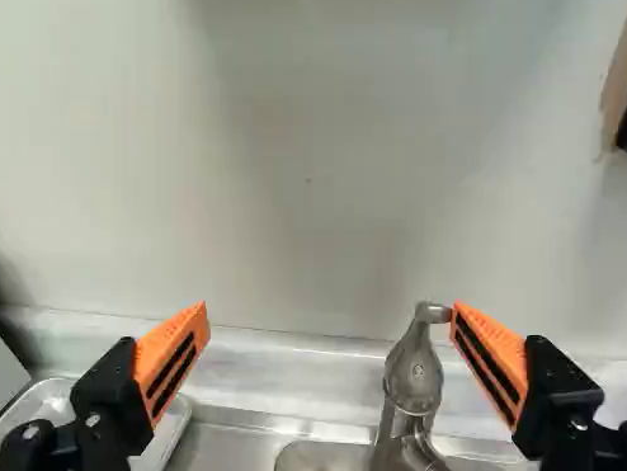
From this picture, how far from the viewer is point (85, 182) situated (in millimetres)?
326

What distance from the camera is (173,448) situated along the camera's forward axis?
1.150 feet

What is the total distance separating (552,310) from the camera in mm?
313

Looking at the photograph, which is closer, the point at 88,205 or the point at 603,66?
the point at 603,66

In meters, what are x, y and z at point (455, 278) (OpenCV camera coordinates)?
(0.150, 0.046, 0.314)

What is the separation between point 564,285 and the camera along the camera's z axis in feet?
0.97

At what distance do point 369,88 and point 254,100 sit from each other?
9.6cm

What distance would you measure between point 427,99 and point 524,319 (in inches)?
10.40

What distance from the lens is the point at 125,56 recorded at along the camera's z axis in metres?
0.26

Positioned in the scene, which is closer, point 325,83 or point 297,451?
point 325,83

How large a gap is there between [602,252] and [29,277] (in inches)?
26.47

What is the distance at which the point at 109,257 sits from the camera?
1.224ft

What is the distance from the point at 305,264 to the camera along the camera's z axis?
334 mm

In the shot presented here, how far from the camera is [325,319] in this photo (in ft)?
1.22

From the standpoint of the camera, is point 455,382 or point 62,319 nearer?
point 455,382

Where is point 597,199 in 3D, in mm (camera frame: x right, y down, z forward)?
(248, -31, 251)

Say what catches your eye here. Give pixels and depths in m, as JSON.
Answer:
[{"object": "faucet", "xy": [414, 381], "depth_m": 0.229}]

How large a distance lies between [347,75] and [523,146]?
6.11 inches
